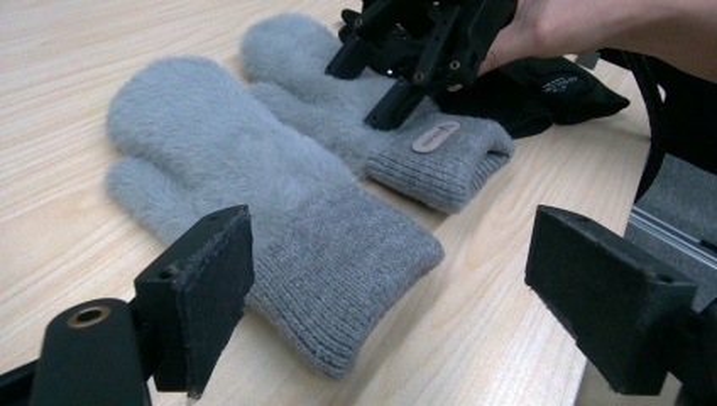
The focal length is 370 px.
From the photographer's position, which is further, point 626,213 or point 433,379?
point 626,213

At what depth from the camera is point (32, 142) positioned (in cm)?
22.0

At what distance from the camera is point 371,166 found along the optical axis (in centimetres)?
22.3

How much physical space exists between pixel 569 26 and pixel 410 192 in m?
0.163

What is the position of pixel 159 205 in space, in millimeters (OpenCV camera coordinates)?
(-102, 1, 187)

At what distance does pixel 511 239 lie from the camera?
0.220 meters

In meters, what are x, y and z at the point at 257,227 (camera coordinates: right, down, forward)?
(-0.047, 0.011, 0.169)

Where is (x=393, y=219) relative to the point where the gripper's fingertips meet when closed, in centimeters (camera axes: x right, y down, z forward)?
(0.7, 0.0, 6.8)

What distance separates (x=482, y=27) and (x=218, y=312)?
20.2 centimetres

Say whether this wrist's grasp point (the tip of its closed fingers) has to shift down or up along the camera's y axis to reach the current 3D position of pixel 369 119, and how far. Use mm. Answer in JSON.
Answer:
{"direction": "up", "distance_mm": 61}

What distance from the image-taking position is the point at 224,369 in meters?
0.154

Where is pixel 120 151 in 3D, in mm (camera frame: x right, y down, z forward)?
(-144, -31, 220)

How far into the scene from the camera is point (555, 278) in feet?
0.290

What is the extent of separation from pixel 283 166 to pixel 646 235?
1.317 meters

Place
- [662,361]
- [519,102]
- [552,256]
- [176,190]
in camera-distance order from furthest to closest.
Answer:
[519,102] → [176,190] → [552,256] → [662,361]

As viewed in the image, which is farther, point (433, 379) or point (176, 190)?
point (176, 190)

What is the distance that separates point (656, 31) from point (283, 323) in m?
0.302

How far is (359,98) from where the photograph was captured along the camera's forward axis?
0.812 feet

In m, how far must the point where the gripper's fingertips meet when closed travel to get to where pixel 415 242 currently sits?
0.062

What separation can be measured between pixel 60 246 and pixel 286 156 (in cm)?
12.0

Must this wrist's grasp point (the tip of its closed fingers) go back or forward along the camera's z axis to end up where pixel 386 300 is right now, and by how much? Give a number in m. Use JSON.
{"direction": "forward", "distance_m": 0.041}

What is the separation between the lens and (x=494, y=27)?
21.1 cm

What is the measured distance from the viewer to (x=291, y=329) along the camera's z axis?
0.145 meters

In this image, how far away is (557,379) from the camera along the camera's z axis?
6.67 inches

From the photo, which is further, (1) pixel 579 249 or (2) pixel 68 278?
(2) pixel 68 278

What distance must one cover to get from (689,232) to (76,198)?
151.5 centimetres

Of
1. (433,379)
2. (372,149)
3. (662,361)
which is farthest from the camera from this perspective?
(372,149)
